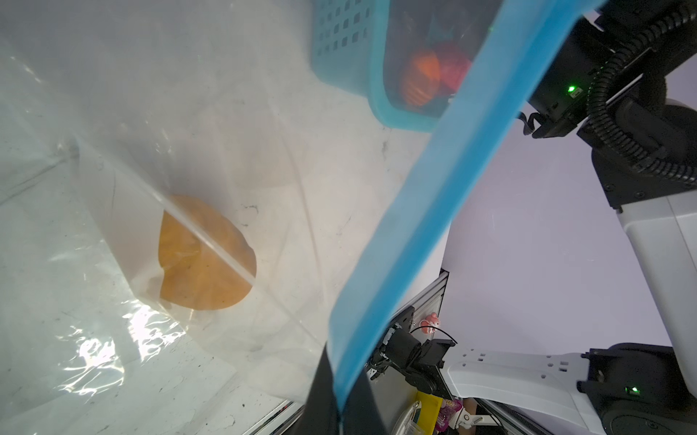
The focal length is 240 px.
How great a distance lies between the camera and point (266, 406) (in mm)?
318

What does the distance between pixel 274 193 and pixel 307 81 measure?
105 millimetres

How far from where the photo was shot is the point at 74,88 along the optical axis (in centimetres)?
13.4

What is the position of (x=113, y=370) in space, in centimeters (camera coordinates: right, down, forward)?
(-17.3, 11.0, 18.4)

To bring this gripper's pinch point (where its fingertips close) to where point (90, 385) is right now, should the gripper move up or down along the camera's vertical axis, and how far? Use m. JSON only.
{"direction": "down", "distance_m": 0.064}

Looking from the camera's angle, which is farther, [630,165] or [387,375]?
[387,375]

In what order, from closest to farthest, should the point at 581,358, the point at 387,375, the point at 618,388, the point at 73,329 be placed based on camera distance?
the point at 73,329
the point at 618,388
the point at 581,358
the point at 387,375

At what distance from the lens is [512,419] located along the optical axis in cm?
66.5

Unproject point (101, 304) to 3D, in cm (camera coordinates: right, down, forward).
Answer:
(-16.7, 5.8, 16.8)

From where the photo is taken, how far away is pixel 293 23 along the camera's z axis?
211mm

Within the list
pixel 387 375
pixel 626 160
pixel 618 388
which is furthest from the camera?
pixel 387 375

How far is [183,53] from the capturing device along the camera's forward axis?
164 millimetres

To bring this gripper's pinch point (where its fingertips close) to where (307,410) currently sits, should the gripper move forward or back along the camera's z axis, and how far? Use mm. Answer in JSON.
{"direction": "back", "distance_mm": 32}

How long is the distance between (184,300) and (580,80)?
1.181 feet

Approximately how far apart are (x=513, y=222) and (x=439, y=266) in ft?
0.687

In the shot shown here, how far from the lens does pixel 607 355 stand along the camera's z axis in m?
0.268

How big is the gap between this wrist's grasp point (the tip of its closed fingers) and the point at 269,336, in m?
0.226

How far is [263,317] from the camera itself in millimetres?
272

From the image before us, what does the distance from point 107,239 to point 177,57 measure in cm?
12.1

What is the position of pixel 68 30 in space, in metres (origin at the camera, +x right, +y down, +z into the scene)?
(-0.145, -0.090, 0.128)

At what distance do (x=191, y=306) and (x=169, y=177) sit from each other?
102mm

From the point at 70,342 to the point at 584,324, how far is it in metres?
0.854

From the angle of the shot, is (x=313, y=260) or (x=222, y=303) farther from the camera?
(x=313, y=260)

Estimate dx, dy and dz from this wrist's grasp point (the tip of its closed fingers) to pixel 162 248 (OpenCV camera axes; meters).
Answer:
(-0.134, -0.027, 0.088)

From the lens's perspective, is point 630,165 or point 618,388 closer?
point 630,165

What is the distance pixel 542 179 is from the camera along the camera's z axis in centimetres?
56.3

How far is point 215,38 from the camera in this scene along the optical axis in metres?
0.174
